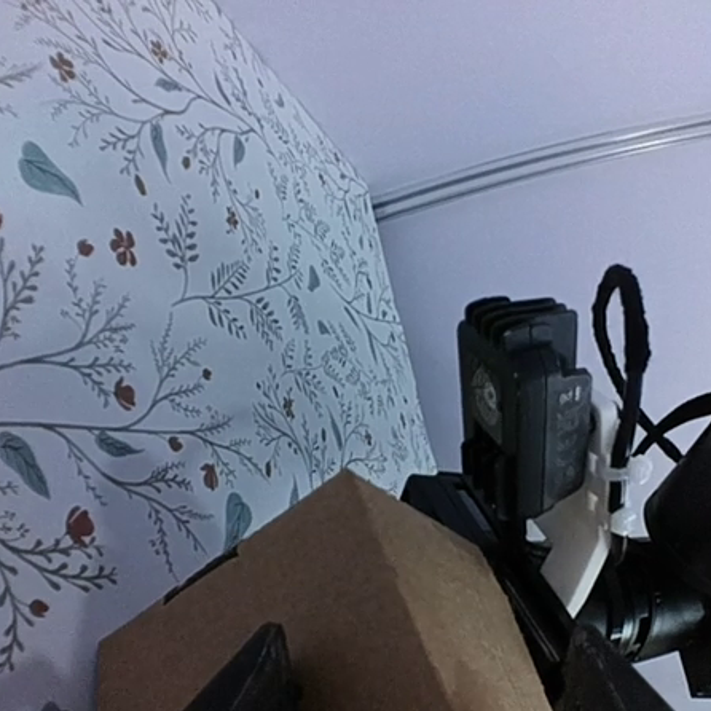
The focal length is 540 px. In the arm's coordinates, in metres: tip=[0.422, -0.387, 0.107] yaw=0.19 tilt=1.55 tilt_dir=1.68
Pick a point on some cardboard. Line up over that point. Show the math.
Cardboard: at (353, 622)
Where the gripper would land: (56, 670)
Gap right in the image ≈ -0.009 m (measured parallel to the ground, though from here the point appears right of the landing spot)
Gap up in the image ≈ 0.004 m
Image right, in the arm's axes = (cos(yaw), sin(yaw)) = (cos(0.19), sin(0.19)) = (0.982, 0.189)
Image up, in the arm's axes = (-sin(yaw), cos(yaw)) = (-0.189, 0.982)
Move = gap right * image right + gap up * image up = -0.009 * (0.982, 0.189) + 0.004 * (-0.189, 0.982) = (-0.010, 0.002) m
Target = tip + move = (0.422, -0.387) + (-0.010, 0.002) = (0.412, -0.385) m
Distance to move = sqrt((-0.010)^2 + 0.002^2) = 0.010 m
Lined up before moving (within 0.02 m)? 0.010 < 0.02, so yes
